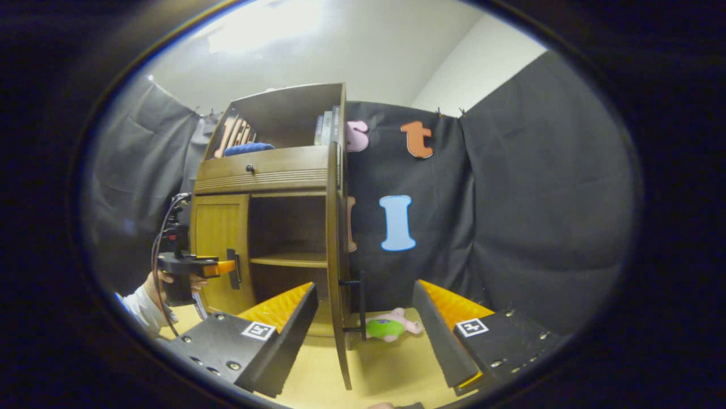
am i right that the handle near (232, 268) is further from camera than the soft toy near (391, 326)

No.

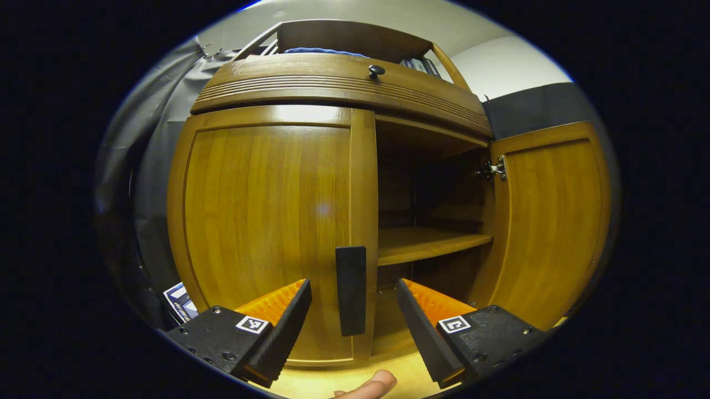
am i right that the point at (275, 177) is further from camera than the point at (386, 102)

No.

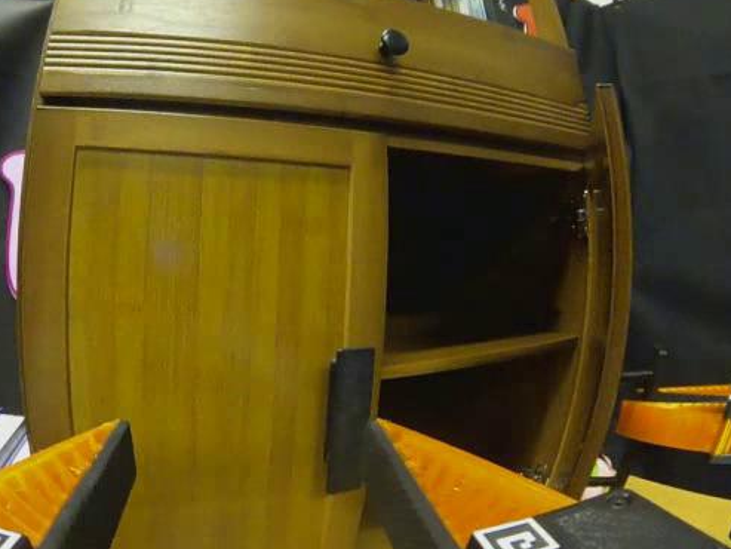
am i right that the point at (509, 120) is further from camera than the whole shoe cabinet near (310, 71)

Yes.

